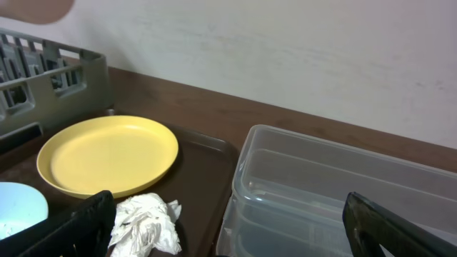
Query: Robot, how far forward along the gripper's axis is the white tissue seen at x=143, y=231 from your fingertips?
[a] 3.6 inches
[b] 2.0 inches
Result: a
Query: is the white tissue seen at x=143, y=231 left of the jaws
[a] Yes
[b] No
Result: a
